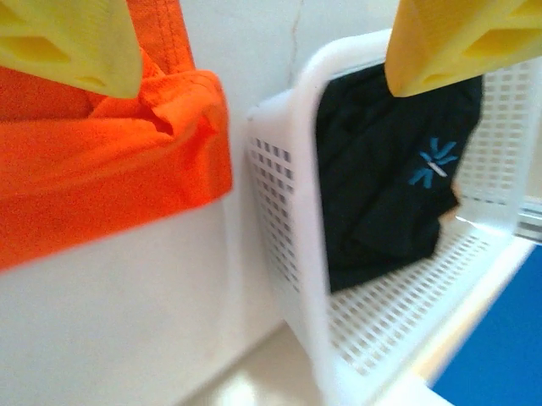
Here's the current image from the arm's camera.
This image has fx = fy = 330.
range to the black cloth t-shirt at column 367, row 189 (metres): 0.289
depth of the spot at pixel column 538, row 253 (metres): 0.383
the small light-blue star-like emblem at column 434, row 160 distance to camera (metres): 0.311
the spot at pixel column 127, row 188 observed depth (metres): 0.202
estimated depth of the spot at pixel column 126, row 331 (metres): 0.232
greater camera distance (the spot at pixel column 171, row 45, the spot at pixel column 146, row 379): spot at pixel column 146, row 379
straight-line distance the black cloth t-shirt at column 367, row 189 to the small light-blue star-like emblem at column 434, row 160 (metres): 0.078
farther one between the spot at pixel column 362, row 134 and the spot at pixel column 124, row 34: spot at pixel column 362, row 134
